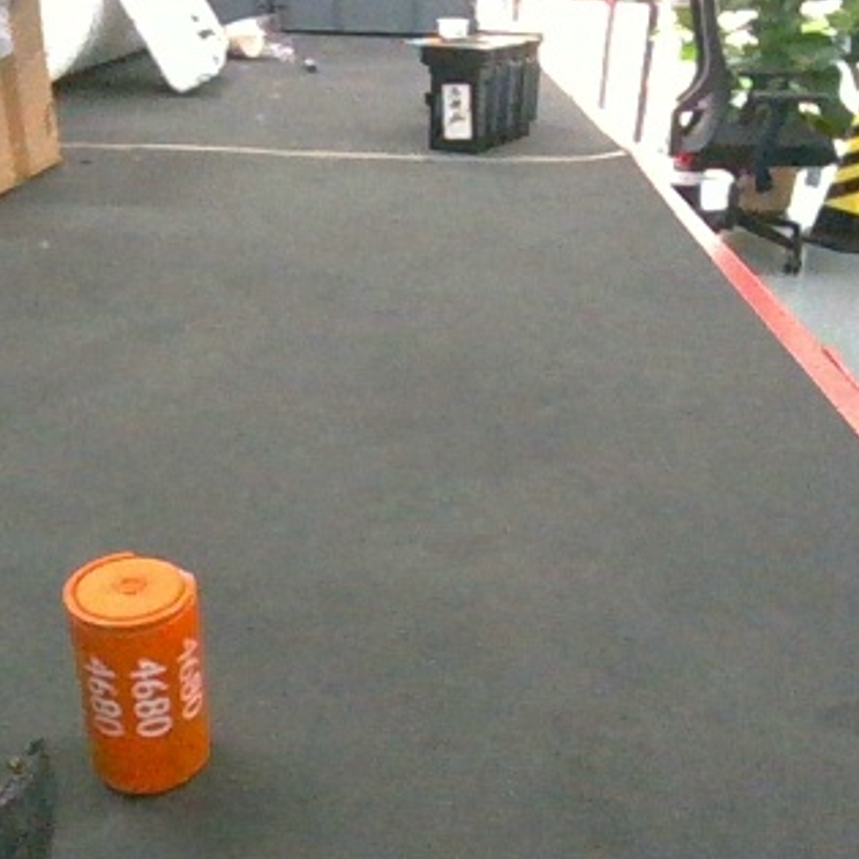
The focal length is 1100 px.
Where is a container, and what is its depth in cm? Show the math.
Pixel: (129, 604)
Opposite edges: (127, 556), (148, 792)
Span in the image = sqrt((148 - 127)^2 + (792 - 556)^2) = 237 px
Physical span ≈ 8.8 cm
Depth = focal length * physical span / span in the image = 1100 * 8.8 / 237 = 40.8 cm
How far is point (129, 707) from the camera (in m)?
0.39
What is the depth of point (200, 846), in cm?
39.1
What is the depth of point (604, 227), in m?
1.17
